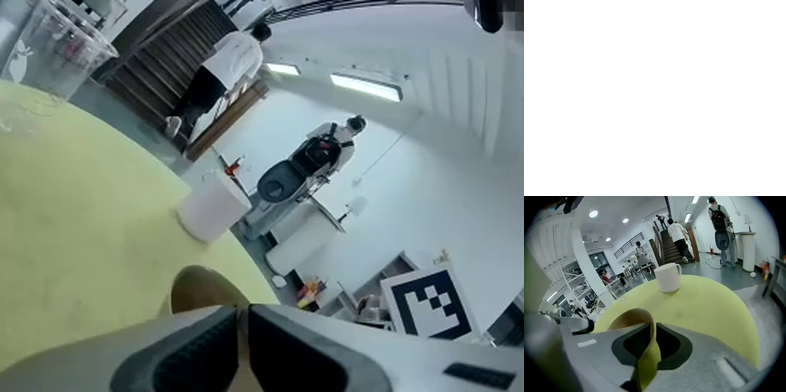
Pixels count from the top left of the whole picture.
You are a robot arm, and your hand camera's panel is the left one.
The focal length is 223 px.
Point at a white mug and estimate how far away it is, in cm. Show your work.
Pixel: (210, 212)
Edges: (192, 187), (230, 226)
Apparent size = √((230 − 192)² + (226 − 187)²) = 54 px
Physical size ≈ 8.2 cm
Distance from the camera = focal length × physical size / apparent size = 223 × 8.2 / 54 = 33.9 cm
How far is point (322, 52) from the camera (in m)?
2.94
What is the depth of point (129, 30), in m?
1.68
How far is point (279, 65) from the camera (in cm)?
374.9
